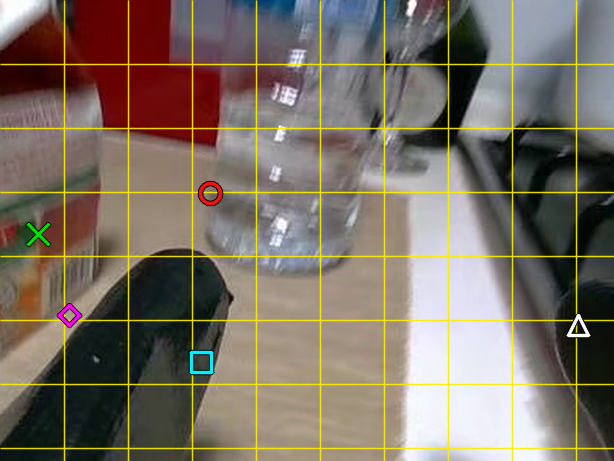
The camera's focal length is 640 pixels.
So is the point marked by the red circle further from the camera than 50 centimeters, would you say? Nope.
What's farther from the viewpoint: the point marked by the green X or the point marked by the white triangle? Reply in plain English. Farther: the point marked by the green X
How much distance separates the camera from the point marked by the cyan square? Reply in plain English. Approximately 9.1 centimeters.
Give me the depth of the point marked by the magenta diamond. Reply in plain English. Estimated at 20.3 centimeters.
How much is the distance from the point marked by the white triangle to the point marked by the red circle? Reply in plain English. Straight line: 19.4 centimeters.
